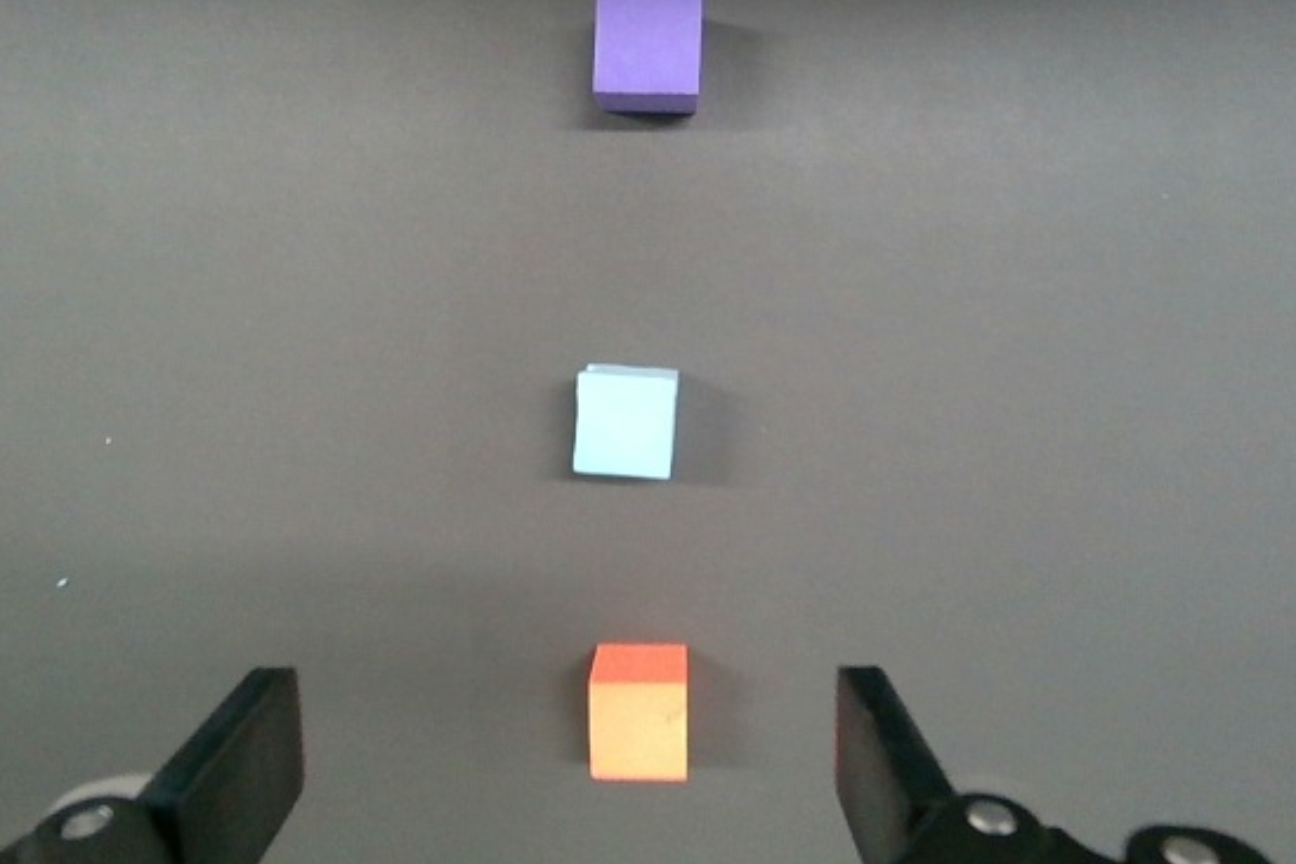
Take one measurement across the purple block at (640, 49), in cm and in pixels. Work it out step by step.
True size ≈ 6.0 cm
Edges: (596, 48), (700, 51)
Apparent size = √((700 - 596)² + (51 - 48)²) = 104 px
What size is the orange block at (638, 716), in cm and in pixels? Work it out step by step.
True size ≈ 8.3 cm
Edges: (638, 645), (638, 780)
Apparent size = 780 - 645 = 135 px
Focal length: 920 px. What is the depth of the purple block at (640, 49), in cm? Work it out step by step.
Depth = focal length · true size / apparent size = 920 · 6.0 / 104 = 53.1 cm
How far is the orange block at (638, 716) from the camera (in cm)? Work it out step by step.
Depth = focal length · true size / apparent size = 920 · 8.3 / 135 = 56.6 cm
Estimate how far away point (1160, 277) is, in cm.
57.2
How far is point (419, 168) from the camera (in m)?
0.602
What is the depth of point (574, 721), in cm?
63.5
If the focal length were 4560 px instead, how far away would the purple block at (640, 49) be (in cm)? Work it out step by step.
Depth = focal length · true size / apparent size = 4560 · 6.0 / 104 = 263.1 cm
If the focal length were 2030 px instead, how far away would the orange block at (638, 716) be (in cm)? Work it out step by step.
Depth = focal length · true size / apparent size = 2030 · 8.3 / 135 = 124.8 cm
